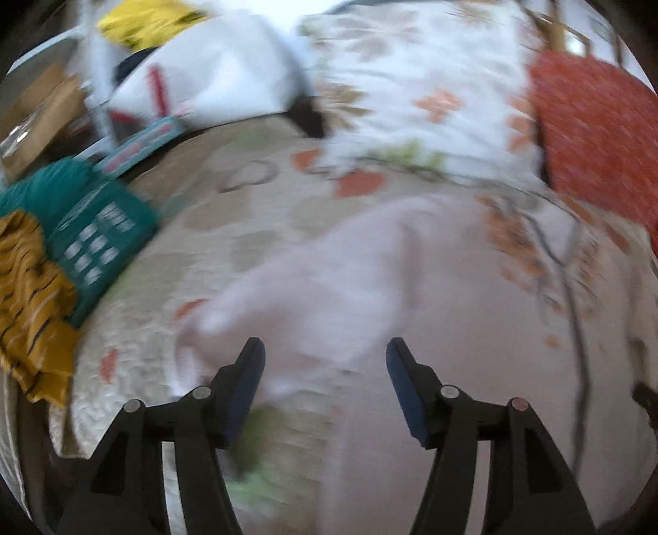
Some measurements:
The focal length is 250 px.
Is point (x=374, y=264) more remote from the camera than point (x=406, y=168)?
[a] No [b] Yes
a
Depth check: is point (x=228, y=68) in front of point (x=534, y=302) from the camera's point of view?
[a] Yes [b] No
b
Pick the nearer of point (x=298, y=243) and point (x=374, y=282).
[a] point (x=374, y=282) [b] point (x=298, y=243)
a
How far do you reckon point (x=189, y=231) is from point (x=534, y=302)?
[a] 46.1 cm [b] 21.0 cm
a
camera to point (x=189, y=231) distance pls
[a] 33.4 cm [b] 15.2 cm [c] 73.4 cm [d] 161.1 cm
a
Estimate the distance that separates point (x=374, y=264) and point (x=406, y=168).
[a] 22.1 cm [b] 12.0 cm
a
